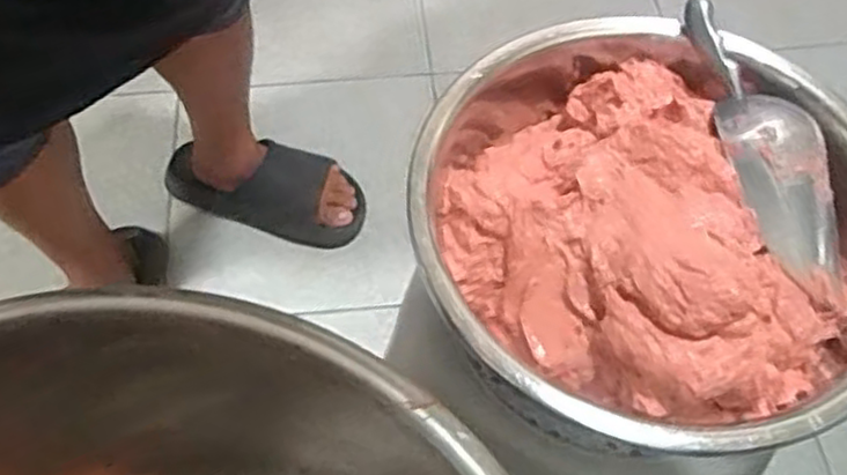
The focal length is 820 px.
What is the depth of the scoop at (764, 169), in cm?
51.2
